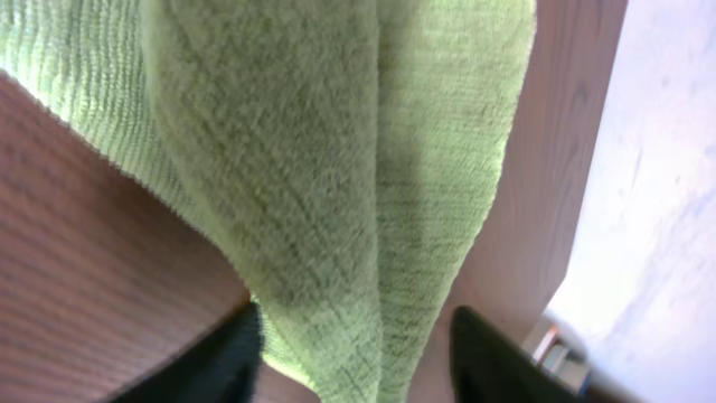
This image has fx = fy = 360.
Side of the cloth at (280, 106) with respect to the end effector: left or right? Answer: Left
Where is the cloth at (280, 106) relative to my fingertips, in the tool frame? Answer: 1.8 cm left, 5.5 cm up, 1.7 cm forward
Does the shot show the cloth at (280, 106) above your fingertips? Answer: Yes
